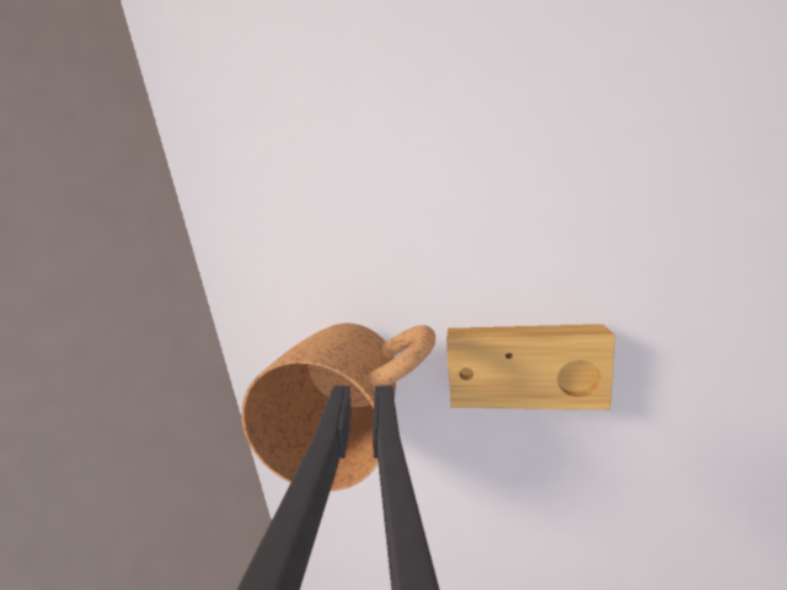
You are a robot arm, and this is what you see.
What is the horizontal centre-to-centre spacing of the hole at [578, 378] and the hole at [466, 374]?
61 mm
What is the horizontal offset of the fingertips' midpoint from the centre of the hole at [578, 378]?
103 mm
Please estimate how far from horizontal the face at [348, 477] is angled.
89 degrees
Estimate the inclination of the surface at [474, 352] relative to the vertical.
90 degrees
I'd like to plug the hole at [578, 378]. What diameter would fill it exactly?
23 mm
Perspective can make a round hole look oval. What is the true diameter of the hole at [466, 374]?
8 mm
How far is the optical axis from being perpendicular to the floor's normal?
71 degrees
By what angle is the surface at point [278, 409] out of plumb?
4 degrees
